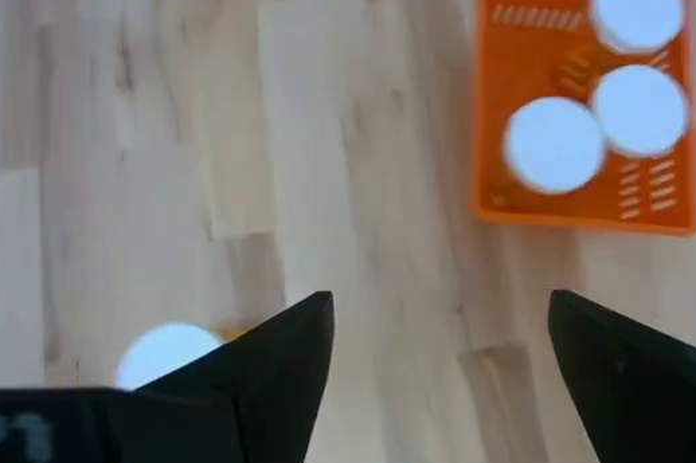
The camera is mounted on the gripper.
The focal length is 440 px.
[request] Turning the image 90 degrees counterclockwise, in which half would the white cap at 554,138 land, bottom or top?
[reply] top
[request] If the orange basket at 544,58 were pushed sideways toward the image's middle, would it go right or left?
[reply] left
